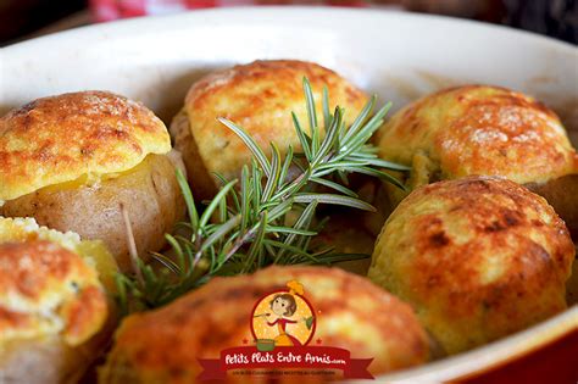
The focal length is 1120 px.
open gripper how much for the rosemary sprig?
a) 2.0 inches
b) 0.9 inches
c) 0.4 inches
Answer: a) 2.0 inches
